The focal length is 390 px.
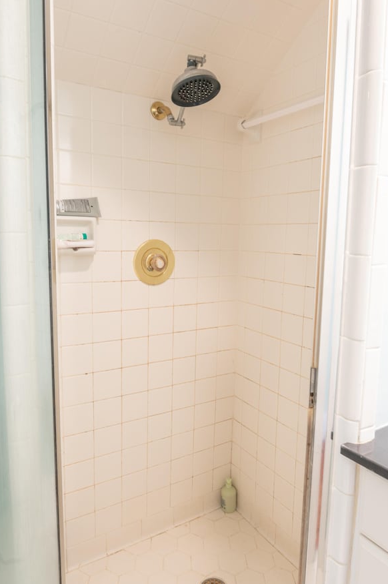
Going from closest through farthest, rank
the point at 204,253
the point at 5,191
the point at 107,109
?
the point at 5,191 → the point at 107,109 → the point at 204,253

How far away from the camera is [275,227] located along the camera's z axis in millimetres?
1751

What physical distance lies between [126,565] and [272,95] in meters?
2.19

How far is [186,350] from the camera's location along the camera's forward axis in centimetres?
190

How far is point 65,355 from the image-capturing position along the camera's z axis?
5.23 feet

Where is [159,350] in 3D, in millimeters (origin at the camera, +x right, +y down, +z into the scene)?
(-161, 272, 1823)

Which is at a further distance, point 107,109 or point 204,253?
point 204,253

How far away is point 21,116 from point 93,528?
1782 mm

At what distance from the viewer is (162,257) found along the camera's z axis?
1.75 m

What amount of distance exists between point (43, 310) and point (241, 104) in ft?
5.15

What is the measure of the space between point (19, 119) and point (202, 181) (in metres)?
1.35

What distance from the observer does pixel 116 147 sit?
1.60 meters

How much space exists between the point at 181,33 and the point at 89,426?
1.62 m

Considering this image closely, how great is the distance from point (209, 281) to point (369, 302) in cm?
114

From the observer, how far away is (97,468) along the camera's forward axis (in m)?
1.73

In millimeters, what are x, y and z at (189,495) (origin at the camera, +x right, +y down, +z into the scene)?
(-25, 1039, 2002)

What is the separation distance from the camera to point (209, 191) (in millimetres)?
1854

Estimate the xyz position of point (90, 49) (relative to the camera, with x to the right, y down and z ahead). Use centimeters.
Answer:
(-38, -88, 139)

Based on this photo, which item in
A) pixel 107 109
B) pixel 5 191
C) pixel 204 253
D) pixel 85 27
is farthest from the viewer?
pixel 204 253

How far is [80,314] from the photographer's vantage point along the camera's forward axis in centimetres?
160

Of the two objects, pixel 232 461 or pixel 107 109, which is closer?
pixel 107 109

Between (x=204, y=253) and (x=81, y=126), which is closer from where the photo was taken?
(x=81, y=126)

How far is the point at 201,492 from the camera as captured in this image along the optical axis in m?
2.04
